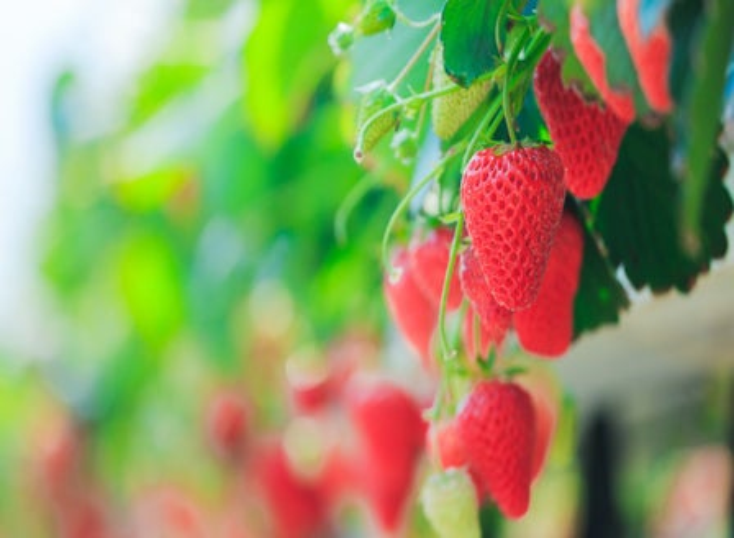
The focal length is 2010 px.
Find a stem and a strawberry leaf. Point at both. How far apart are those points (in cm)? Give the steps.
Stem: at (448, 286), depth ≈ 58.2 cm
Strawberry leaf: at (597, 291), depth ≈ 66.1 cm
Offset across the image ≈ 5.2 cm
Depth offset = 66.1 - 58.2 = 7.9 cm
Distance = √(offset across the image² + depth offset²) = √(5.2² + 7.9²) = 9.5 cm
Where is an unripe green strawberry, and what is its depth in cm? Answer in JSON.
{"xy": [453, 100], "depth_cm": 57.9}
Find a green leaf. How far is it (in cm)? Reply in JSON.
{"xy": [657, 215], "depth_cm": 63.2}
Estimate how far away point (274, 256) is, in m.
1.16
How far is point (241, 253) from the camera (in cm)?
118.7
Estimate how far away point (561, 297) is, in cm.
61.5
